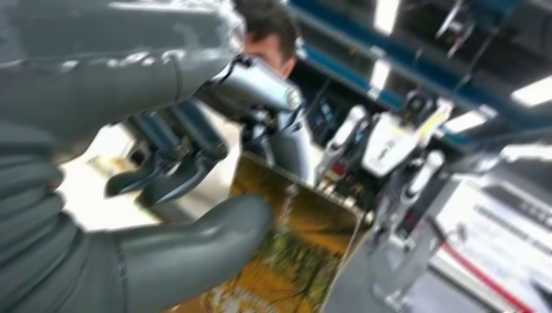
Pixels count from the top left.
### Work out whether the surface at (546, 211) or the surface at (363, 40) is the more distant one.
surface at (546, 211)

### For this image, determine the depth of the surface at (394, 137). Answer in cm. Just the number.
184

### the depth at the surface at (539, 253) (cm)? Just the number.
454

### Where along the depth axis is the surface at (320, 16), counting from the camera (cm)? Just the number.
374

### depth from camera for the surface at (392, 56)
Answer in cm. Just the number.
356

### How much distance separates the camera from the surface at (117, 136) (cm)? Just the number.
63

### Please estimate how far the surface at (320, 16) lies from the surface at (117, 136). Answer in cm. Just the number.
364

